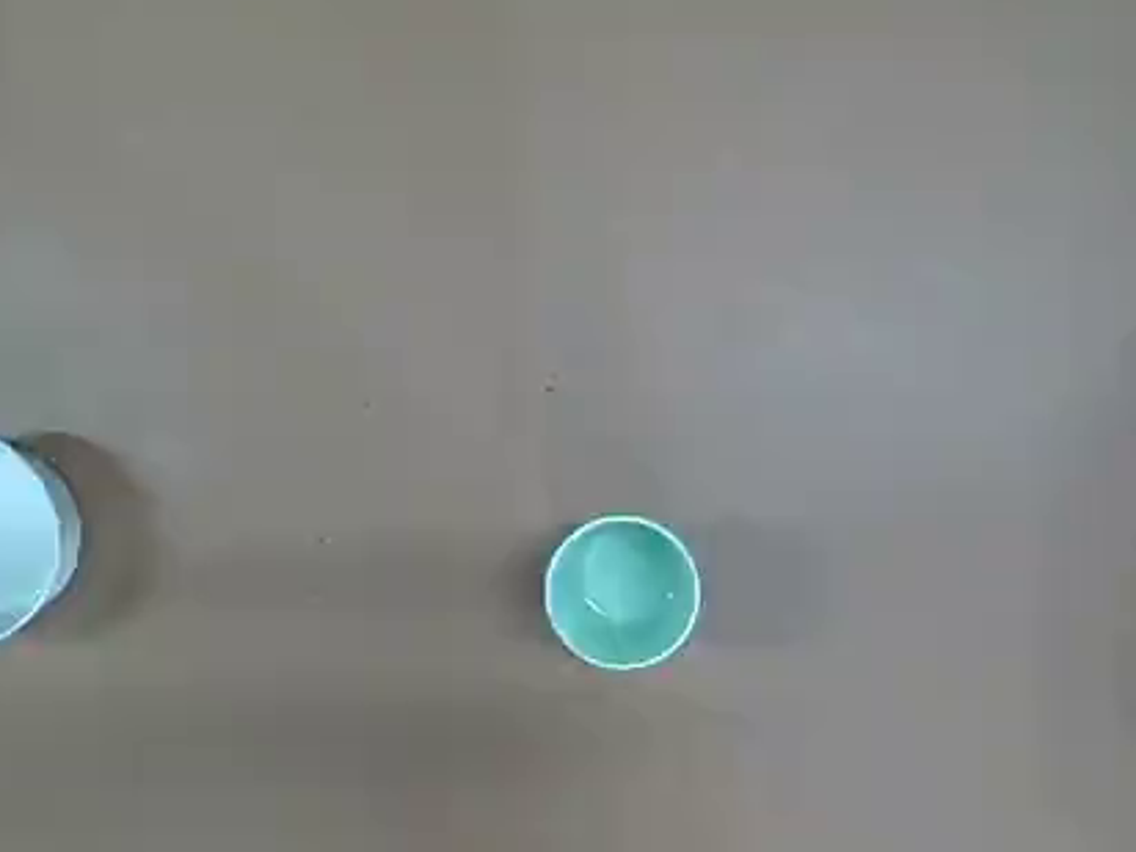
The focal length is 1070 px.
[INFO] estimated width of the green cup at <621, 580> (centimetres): 8.1
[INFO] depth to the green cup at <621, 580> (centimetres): 59.2
